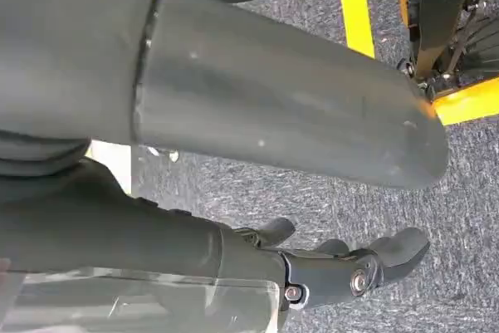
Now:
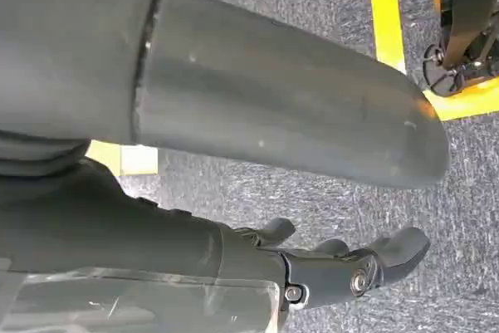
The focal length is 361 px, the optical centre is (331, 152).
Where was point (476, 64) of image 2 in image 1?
[445, 76]
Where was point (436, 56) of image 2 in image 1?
[407, 69]
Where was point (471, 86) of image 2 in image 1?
[441, 98]
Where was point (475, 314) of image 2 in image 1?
[454, 319]
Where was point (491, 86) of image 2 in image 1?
[460, 97]
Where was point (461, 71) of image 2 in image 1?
[431, 83]
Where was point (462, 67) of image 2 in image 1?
[432, 80]
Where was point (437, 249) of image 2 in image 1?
hidden
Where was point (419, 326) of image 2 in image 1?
out of view
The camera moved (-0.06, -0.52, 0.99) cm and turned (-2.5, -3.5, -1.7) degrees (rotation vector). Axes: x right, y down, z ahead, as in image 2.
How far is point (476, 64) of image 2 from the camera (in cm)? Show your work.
Match in image 1: (445, 76)
Lens distortion: small
With the camera's turn undone = (445, 76) rotated by (2.5, 3.5, 1.7) degrees = (474, 61)
Disparity in y = 61 - 64 = -3 px, too small to triangulate
Depth ≈ 51.8 cm
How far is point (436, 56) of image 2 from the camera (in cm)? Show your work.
Match in image 1: (407, 69)
Lens distortion: small
With the camera's turn undone = (407, 69) rotated by (2.5, 3.5, 1.7) degrees = (434, 54)
Disparity in x = 434 - 436 = -2 px, too small to triangulate
Depth ≈ 54.5 cm
